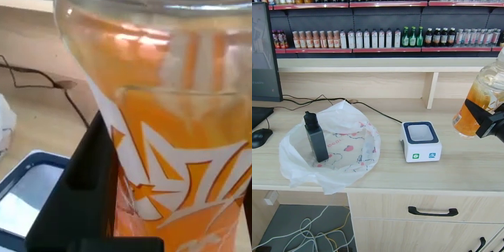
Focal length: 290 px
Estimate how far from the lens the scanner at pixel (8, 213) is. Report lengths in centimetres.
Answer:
Approx. 20.8 cm
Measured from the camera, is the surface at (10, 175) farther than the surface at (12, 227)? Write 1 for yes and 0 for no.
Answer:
1
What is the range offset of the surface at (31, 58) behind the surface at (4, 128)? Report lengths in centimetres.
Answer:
Approx. 25.7 cm
